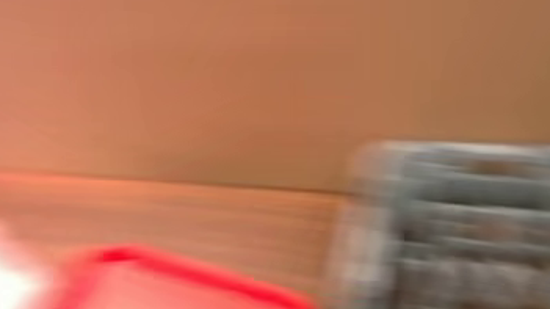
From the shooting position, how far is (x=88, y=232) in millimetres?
654

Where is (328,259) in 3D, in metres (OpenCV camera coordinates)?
(0.056, 0.107, 0.514)

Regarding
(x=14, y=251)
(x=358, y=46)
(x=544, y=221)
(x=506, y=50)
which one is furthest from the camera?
(x=14, y=251)

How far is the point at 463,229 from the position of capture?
0.447m

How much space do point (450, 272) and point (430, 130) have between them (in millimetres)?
127

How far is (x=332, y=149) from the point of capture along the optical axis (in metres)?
0.504

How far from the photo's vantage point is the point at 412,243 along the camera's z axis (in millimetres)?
457

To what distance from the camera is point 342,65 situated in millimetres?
407

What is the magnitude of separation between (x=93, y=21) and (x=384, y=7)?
25.9 cm

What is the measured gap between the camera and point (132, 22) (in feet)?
1.475

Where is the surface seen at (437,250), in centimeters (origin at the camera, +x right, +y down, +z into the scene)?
(14.9, 8.8, 44.8)

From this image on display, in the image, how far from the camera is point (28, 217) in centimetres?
70.8

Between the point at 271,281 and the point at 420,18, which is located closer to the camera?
the point at 420,18

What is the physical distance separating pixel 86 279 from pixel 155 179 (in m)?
0.142

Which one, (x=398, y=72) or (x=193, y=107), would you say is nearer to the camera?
(x=398, y=72)

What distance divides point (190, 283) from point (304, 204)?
14.6 centimetres

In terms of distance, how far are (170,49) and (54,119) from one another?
228 mm

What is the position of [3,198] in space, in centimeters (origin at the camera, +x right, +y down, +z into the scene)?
(-36.5, 6.0, 75.1)

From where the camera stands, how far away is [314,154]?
0.520 meters

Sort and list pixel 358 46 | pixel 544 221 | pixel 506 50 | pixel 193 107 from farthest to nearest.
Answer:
pixel 193 107 > pixel 544 221 > pixel 358 46 > pixel 506 50

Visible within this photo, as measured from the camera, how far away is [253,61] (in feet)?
1.442

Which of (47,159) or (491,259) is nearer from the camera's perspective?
(491,259)

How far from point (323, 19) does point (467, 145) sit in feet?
0.546
